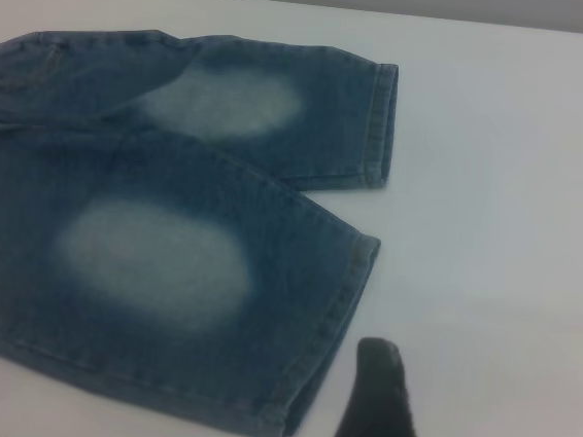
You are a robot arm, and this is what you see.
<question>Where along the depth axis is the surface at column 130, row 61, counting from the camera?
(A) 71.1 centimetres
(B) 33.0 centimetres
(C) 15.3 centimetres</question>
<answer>(A)</answer>
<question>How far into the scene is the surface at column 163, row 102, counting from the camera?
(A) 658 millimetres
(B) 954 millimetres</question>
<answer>(A)</answer>
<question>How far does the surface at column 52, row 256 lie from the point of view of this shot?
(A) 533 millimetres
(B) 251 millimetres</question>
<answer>(A)</answer>
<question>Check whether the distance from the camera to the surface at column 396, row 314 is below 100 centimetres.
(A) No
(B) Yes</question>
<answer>(B)</answer>
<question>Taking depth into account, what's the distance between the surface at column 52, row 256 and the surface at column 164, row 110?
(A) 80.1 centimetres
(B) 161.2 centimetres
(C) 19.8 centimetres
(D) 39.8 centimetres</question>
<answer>(C)</answer>
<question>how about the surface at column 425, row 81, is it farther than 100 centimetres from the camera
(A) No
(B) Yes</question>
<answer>(A)</answer>
